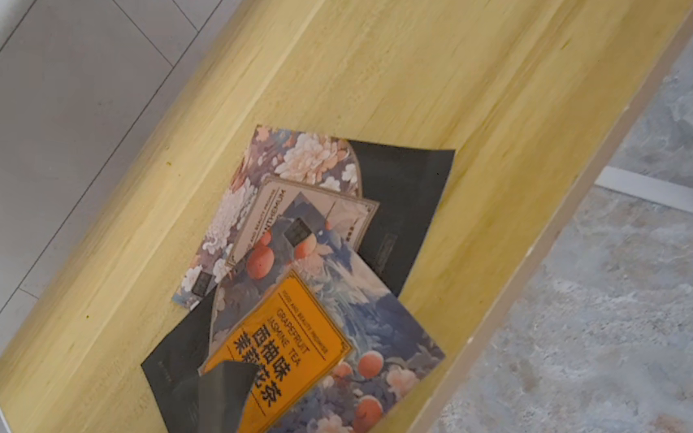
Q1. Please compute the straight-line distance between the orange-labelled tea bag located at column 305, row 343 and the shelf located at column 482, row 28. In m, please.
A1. Approximately 0.115 m.

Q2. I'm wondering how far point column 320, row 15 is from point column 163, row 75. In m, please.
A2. Approximately 0.274 m.

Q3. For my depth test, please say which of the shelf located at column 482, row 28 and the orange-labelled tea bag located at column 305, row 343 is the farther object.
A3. The shelf.

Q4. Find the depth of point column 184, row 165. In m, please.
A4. Approximately 0.243 m.

